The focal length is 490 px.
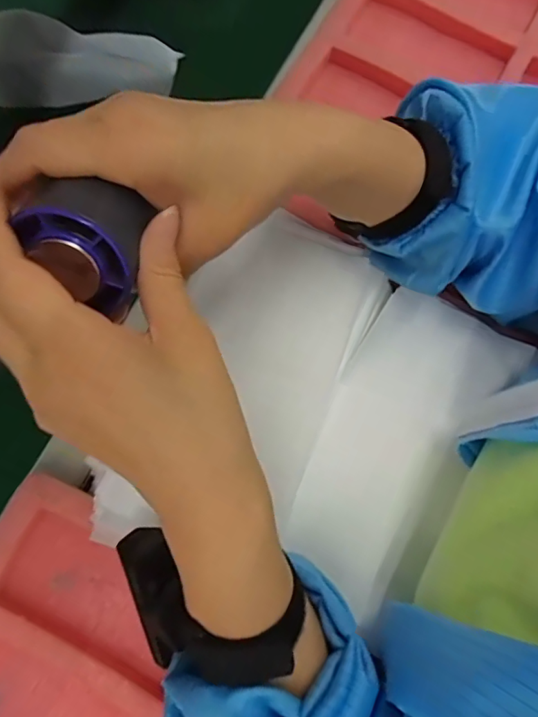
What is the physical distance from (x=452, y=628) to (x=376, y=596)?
8.5cm

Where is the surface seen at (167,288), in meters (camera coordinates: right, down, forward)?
(-0.042, -0.029, 0.197)

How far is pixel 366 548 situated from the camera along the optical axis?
328mm

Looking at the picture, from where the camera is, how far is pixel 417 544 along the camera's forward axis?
0.327 meters

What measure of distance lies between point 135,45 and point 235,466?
385 millimetres

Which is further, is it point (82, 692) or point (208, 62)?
point (208, 62)

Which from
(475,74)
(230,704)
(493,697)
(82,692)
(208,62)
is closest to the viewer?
(493,697)

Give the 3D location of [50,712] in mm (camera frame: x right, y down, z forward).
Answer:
(-143, 229, 321)

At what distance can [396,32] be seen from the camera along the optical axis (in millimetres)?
456

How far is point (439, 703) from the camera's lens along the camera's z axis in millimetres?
211

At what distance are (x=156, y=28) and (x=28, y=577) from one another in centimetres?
59.4

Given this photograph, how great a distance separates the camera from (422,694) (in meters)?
0.225

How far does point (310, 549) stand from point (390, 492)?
0.217ft

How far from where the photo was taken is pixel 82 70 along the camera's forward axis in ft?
1.300

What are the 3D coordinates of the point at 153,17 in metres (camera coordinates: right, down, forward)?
(-0.137, -0.406, 0.549)

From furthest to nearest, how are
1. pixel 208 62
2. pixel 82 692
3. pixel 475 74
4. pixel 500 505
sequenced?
pixel 208 62, pixel 475 74, pixel 82 692, pixel 500 505

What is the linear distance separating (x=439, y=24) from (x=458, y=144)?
0.246 m

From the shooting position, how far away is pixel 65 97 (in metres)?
0.417

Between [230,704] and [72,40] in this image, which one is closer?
[230,704]

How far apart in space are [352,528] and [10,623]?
9.29 inches

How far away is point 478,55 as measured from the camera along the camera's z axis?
0.446 meters

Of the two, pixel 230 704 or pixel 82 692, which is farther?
pixel 82 692

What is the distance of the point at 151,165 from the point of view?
0.621ft
